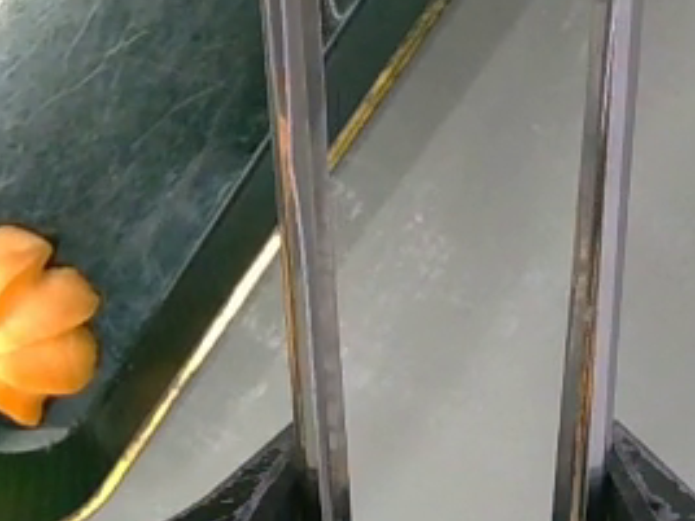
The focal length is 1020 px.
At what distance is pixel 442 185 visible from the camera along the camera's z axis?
0.676ft

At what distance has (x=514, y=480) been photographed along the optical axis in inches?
9.25

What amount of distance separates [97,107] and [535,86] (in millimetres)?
83

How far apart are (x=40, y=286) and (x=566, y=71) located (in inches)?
4.34

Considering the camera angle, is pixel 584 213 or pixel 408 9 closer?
pixel 408 9

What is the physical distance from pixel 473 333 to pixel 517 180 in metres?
0.036

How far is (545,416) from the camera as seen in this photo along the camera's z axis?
8.97 inches

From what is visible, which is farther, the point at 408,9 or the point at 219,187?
the point at 219,187

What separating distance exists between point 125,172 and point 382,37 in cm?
5.8

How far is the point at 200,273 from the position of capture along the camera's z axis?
0.206 meters

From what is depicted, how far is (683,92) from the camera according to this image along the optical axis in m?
0.197

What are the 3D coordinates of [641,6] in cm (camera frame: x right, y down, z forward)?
(5.6, -4.8, 19.0)

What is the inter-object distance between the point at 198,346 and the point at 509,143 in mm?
72

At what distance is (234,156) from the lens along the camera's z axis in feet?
0.656

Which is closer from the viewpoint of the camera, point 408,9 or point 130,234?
point 408,9

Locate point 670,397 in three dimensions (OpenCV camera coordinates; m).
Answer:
(0.074, 0.032, 0.226)

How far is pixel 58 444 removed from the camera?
0.739ft

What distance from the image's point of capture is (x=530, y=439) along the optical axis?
0.231 m

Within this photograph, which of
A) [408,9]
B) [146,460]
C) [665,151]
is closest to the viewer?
[408,9]

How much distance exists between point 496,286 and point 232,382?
6.1 centimetres

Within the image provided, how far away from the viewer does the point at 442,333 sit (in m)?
0.219

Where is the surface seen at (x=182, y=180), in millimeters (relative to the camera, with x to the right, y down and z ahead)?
(-31, -15, 202)

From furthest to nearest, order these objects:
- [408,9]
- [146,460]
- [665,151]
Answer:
[146,460]
[665,151]
[408,9]
